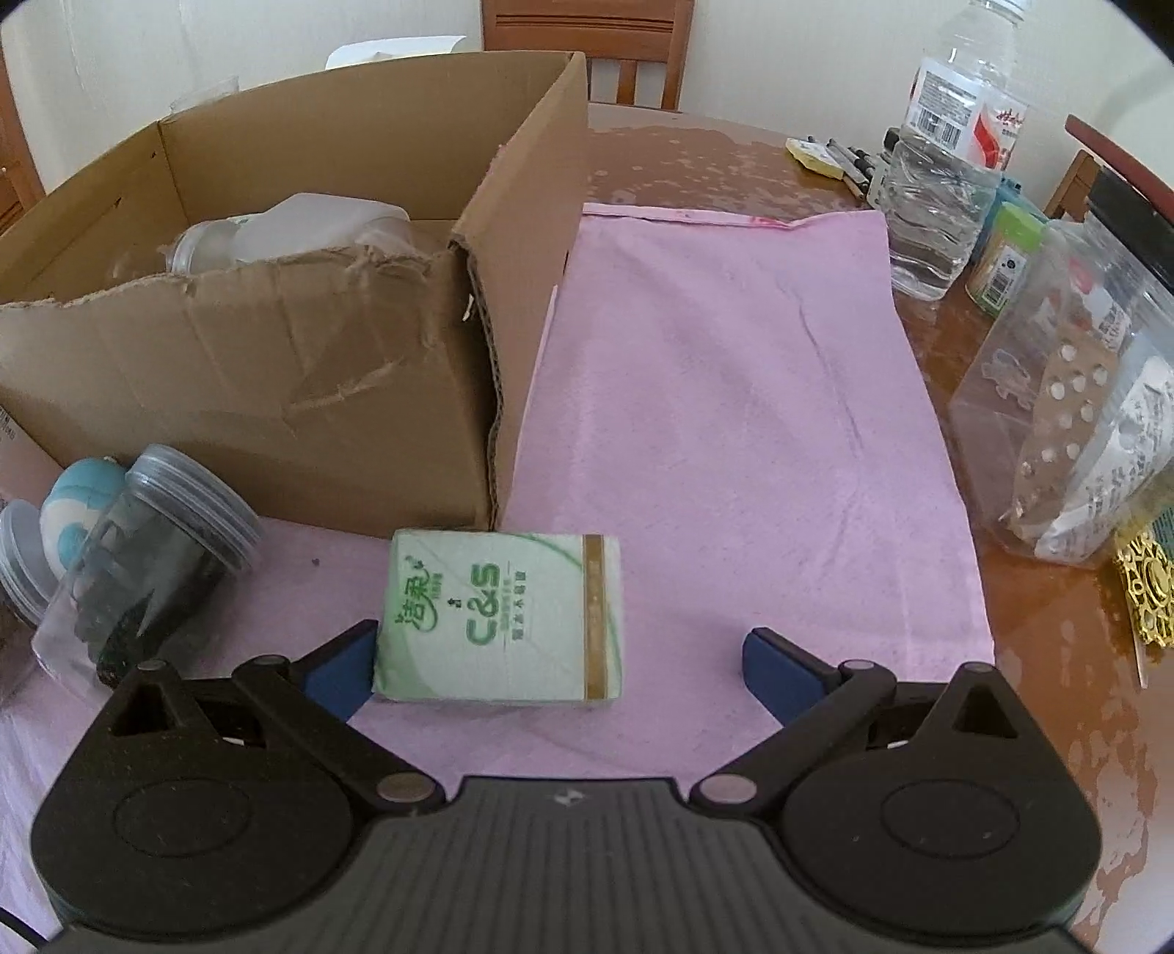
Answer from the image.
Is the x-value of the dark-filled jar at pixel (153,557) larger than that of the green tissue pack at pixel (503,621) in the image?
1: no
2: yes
1: no
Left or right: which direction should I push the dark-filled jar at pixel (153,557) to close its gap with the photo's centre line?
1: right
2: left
1: right
